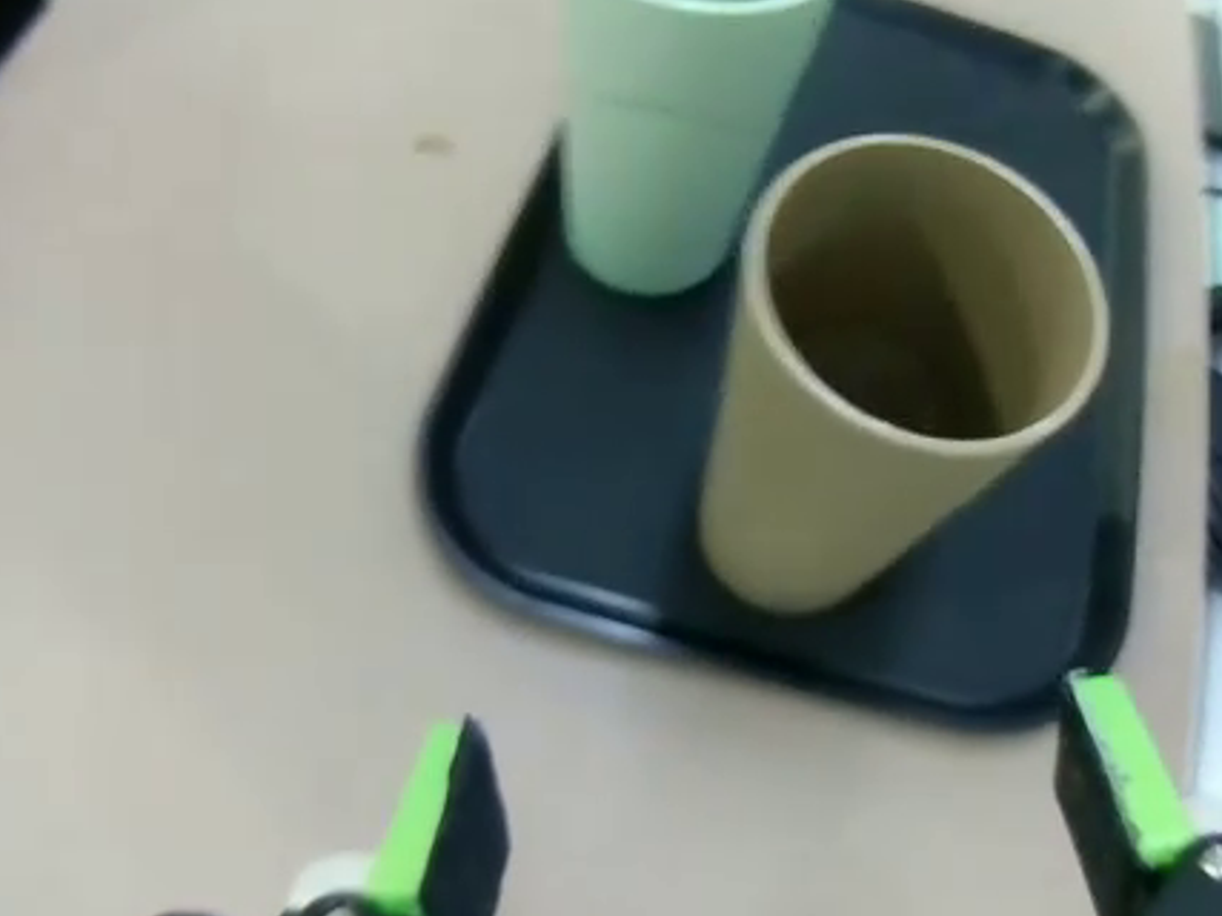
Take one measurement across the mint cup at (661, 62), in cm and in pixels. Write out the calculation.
Physical size ≈ 7.4 cm
Edges: (564, 66), (807, 58)
Size in the image = √((807 − 564)² + (66 − 58)²) = 243 px
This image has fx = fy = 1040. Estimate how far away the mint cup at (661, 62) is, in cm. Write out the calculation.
Depth = focal length × physical size ÷ size in the image = 1040 × 7.4 ÷ 243 = 31.7 cm
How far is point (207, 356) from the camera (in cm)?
36.1
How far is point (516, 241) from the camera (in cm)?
38.7
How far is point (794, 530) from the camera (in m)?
0.277
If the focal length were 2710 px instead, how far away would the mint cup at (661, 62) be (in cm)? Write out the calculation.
Depth = focal length × physical size ÷ size in the image = 2710 × 7.4 ÷ 243 = 82.5 cm
